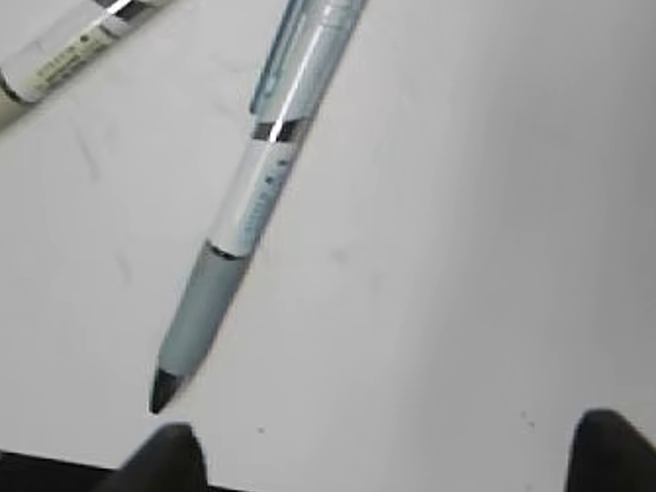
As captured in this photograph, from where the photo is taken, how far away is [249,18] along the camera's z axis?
0.772 feet

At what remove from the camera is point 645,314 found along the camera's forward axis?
0.250 meters

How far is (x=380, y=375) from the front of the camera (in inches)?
10.38

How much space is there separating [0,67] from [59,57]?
0.015 m

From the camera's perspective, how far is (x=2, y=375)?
275mm

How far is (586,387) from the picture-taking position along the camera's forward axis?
0.258 meters

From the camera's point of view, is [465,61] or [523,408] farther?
[523,408]

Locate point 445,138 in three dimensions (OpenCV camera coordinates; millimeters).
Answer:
(29, -27, 240)

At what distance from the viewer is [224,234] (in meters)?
0.247

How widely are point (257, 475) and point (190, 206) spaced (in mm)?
82

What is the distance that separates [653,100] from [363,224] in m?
0.078

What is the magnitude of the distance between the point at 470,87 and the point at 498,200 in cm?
3.0

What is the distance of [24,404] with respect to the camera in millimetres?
278

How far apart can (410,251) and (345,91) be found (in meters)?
0.045

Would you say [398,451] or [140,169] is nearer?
[140,169]

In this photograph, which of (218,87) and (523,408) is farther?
(523,408)

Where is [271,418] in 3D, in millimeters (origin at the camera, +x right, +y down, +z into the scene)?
(-16, 49, 272)

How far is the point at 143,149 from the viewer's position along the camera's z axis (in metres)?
0.248

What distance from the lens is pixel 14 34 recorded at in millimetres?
242

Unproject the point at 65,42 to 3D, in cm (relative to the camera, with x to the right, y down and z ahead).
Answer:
(-6.2, -4.8, 23.6)

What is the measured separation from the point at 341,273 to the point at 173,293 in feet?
0.150
